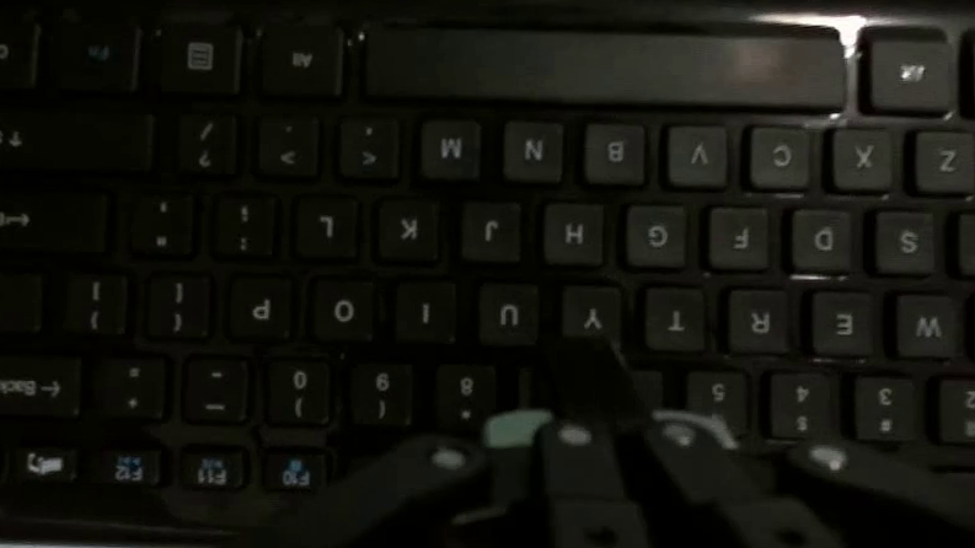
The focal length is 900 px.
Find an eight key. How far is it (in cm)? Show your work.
Pixel: (469, 396)
Endpoints: (435, 396), (496, 396)
Size in the image = 496 − 435 = 61 px
True size ≈ 1.4 cm
Distance = focal length × true size / size in the image = 900 × 1.4 / 61 = 20.7 cm
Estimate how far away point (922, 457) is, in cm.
20.4
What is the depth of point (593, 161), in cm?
20.8
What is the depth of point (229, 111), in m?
0.212
